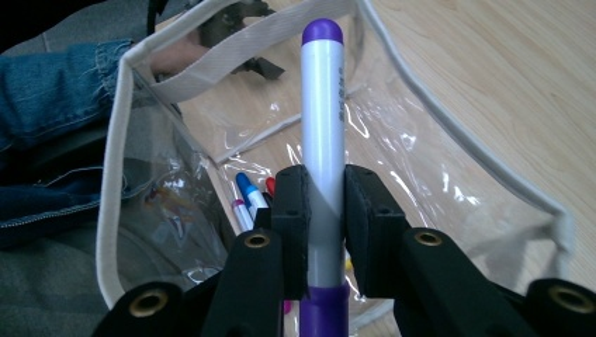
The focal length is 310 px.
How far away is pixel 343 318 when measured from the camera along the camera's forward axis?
0.354 feet

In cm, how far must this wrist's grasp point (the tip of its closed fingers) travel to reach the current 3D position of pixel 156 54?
15.6

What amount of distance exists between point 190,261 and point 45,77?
29.8 cm

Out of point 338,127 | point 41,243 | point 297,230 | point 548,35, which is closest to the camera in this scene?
point 297,230

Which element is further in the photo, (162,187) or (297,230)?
(162,187)

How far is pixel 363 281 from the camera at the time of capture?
3.22 inches

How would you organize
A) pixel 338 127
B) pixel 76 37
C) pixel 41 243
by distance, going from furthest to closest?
pixel 76 37 > pixel 41 243 > pixel 338 127

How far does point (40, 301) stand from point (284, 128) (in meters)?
0.301

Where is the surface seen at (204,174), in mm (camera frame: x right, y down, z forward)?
(-119, 7, 392)

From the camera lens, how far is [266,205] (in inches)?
13.39

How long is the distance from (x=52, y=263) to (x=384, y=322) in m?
0.338

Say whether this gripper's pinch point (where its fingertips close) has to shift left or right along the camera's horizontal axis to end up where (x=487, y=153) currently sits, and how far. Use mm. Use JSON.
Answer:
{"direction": "right", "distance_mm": 79}

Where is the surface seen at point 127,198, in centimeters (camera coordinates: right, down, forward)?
(-22.4, 3.9, 40.2)

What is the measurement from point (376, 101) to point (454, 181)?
13.6cm

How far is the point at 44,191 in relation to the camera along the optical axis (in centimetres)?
35.7

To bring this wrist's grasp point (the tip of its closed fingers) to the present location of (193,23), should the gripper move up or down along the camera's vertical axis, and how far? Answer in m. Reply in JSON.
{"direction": "up", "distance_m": 0.106}

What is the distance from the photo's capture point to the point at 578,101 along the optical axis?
36.0 cm

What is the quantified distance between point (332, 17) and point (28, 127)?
40.7 centimetres

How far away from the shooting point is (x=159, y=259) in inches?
13.98

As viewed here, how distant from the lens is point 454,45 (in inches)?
16.11

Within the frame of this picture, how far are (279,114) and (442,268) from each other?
14.07 inches

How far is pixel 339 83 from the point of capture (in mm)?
120

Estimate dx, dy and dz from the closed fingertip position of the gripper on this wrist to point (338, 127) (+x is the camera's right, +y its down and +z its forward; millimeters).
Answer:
(7, -24, 4)

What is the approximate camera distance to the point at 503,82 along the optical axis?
38.2 centimetres

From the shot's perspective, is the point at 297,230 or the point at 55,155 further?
the point at 55,155

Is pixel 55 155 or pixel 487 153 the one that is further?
pixel 55 155

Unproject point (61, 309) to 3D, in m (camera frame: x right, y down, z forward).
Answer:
(-0.214, 0.128, 0.275)
